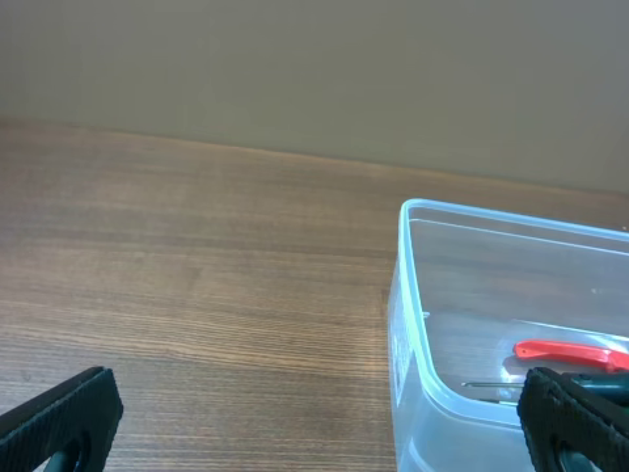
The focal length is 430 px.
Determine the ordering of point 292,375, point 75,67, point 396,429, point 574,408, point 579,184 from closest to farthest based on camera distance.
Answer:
point 574,408 → point 396,429 → point 292,375 → point 75,67 → point 579,184

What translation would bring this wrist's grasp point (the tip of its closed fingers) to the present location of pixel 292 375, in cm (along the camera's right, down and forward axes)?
(-1.6, 6.3, 20.1)

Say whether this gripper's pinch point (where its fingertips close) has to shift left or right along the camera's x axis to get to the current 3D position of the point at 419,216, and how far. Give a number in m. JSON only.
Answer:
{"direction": "right", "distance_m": 0.078}

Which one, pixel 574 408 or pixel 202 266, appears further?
pixel 202 266

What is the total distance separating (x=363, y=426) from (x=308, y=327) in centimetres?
9.0

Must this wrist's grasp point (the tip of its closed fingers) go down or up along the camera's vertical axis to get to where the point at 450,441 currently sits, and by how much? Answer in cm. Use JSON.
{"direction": "down", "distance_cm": 5.9}

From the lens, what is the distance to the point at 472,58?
21.14 inches

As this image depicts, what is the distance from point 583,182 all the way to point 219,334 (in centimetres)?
59.9

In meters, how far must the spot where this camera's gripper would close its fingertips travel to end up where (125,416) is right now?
0.21

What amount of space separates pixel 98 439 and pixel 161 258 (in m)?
0.31

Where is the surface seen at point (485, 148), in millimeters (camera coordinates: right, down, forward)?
(247, -126, 608)

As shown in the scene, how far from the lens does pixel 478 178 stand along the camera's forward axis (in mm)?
620

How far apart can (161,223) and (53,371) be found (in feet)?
0.60

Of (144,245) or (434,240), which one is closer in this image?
(434,240)

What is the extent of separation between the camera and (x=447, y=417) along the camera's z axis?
7.09 inches

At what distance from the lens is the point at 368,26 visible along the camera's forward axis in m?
0.52

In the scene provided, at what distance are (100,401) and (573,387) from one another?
0.309 feet

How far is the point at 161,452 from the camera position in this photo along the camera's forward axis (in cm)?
24.1

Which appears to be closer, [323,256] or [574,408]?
[574,408]

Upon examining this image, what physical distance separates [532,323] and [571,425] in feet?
1.09

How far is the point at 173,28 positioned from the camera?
0.52 metres

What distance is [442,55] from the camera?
1.761 ft

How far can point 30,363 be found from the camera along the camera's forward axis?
10.96 inches

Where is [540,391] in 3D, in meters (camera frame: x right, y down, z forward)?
(0.047, 0.032, 0.086)

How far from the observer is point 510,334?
35.6 centimetres

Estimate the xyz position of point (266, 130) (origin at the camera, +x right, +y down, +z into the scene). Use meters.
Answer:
(-0.066, -0.147, 0.596)

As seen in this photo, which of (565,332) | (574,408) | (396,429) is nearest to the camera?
(574,408)
